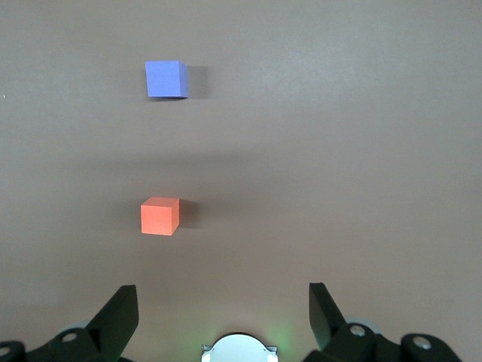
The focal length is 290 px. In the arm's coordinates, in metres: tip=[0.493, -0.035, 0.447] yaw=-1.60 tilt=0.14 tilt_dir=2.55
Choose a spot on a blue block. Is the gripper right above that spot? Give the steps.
Blue block: at (166, 75)
Where the gripper would land: (251, 160)
Gap right in the image ~ -0.144 m
Gap up in the image ~ 0.160 m
Image right, in the arm's axes = (cos(yaw), sin(yaw)) = (cos(-1.60), sin(-1.60)) = (-0.029, -1.000)
Image up, in the arm's axes = (-sin(yaw), cos(yaw)) = (1.000, -0.029)
Move = gap right * image right + gap up * image up = -0.144 * (-0.029, -1.000) + 0.160 * (1.000, -0.029) = (0.164, 0.139) m
Goal = tip + move = (0.493, -0.035) + (0.164, 0.139) = (0.657, 0.104) m
Length of the move = sqrt(0.164**2 + 0.139**2) = 0.215 m
Lined up (within 0.02 m)? 0.215 >= 0.02, so no
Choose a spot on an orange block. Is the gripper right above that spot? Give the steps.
Orange block: at (160, 211)
Where the gripper would land: (251, 160)
Gap right in the image ~ -0.178 m
Gap up in the image ~ -0.092 m
Image right, in the arm's axes = (cos(yaw), sin(yaw)) = (cos(-1.60), sin(-1.60)) = (-0.029, -1.000)
Image up, in the arm's axes = (-sin(yaw), cos(yaw)) = (1.000, -0.029)
Move = gap right * image right + gap up * image up = -0.178 * (-0.029, -1.000) + (-0.092) * (1.000, -0.029) = (-0.087, 0.181) m
Goal = tip + move = (0.493, -0.035) + (-0.087, 0.181) = (0.406, 0.146) m
Length of the move = sqrt((-0.087)**2 + 0.181**2) = 0.201 m
Lined up (within 0.02 m)? 0.201 >= 0.02, so no
